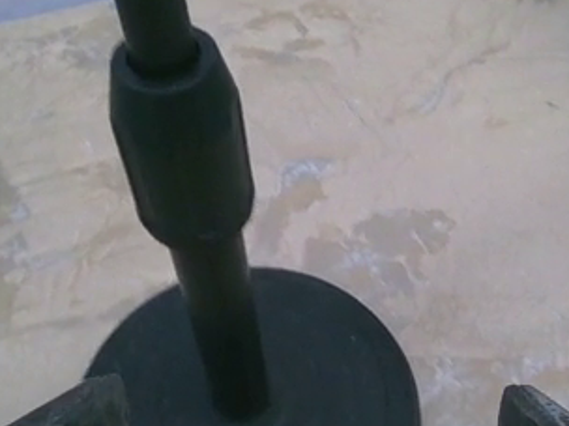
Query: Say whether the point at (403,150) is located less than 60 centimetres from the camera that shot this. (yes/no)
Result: Yes.
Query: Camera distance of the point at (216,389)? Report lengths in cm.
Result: Around 23.1 centimetres.
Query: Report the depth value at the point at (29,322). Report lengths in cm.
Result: Around 29.1 centimetres.
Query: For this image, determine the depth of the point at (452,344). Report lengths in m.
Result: Around 0.274 metres.
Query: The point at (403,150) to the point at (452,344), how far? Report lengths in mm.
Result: Around 93 millimetres.
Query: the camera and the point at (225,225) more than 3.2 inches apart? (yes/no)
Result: Yes.
